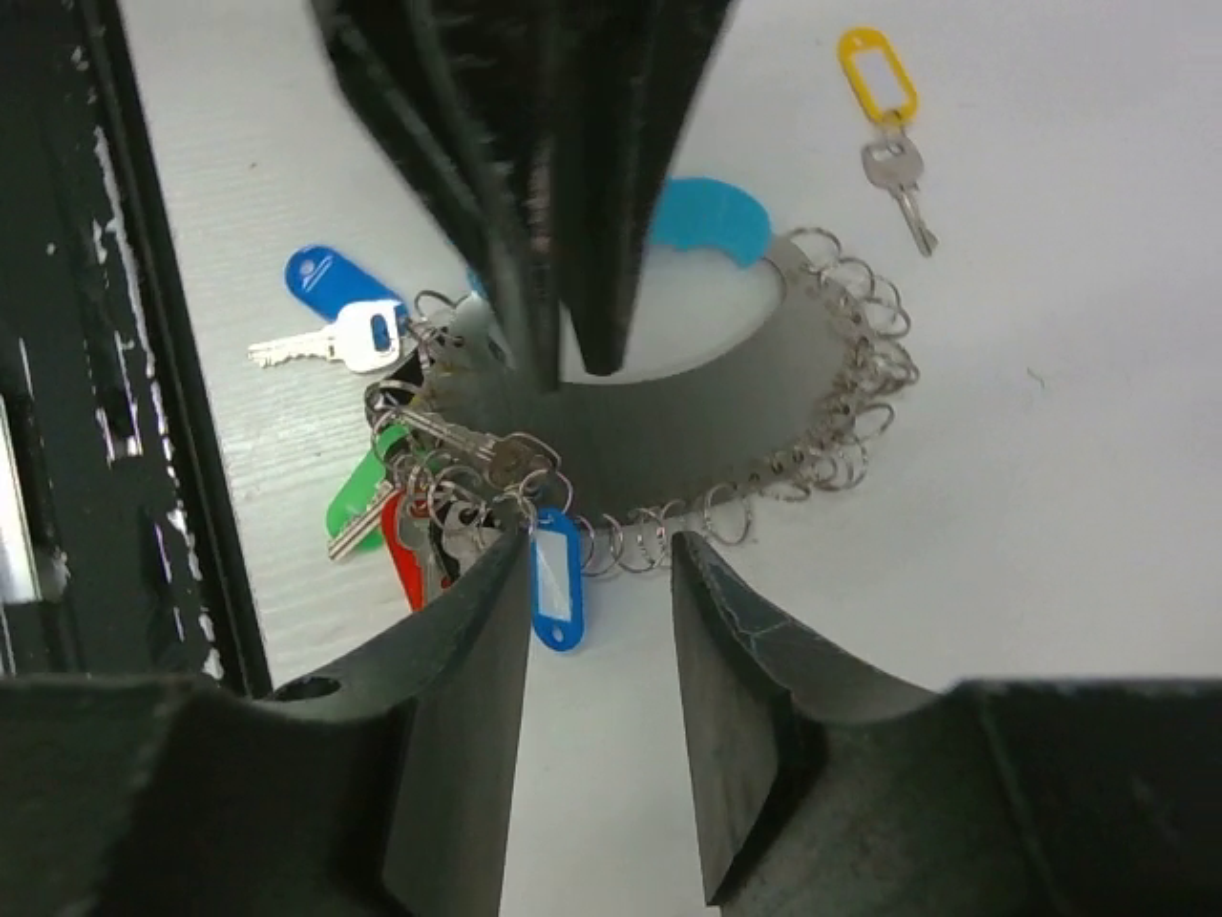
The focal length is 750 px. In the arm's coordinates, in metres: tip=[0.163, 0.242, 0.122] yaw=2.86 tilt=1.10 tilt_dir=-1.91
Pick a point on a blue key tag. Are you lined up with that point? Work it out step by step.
Blue key tag: pixel (558, 606)
Where the gripper would land if lowered vertically: (567, 573)
Offset right in the picture ≈ -0.002 m
Offset up in the picture ≈ -0.011 m
Picture right, in the arm's axes = (cos(yaw), sin(yaw)) = (cos(2.86), sin(2.86)) = (-0.961, 0.278)
Picture up, in the arm's axes = (-sin(yaw), cos(yaw)) = (-0.278, -0.961)
Move = offset right × picture right + offset up × picture up = -0.002 × (-0.961, 0.278) + (-0.011) × (-0.278, -0.961) = (0.005, 0.010) m
New position = tip + move = (0.163, 0.242) + (0.005, 0.010) = (0.168, 0.252) m
Length of the move = √(0.005² + 0.010²) = 0.011 m
Lined up (within 0.02 m)? 0.011 < 0.02, so yes
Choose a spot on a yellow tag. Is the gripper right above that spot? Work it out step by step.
Yellow tag: pixel (875, 75)
Where the gripper would land if lowered vertically: (567, 573)
Offset right in the picture ≈ 0.128 m
Offset up in the picture ≈ 0.210 m
Picture right, in the arm's axes = (cos(yaw), sin(yaw)) = (cos(2.86), sin(2.86)) = (-0.961, 0.278)
Picture up, in the arm's axes = (-sin(yaw), cos(yaw)) = (-0.278, -0.961)
Move = offset right × picture right + offset up × picture up = 0.128 × (-0.961, 0.278) + 0.210 × (-0.278, -0.961) = (-0.181, -0.166) m
New position = tip + move = (0.163, 0.242) + (-0.181, -0.166) = (-0.018, 0.076) m
Length of the move = √((-0.181)² + (-0.166)²) = 0.246 m
Lined up (within 0.02 m)? 0.246 ≥ 0.02, so no
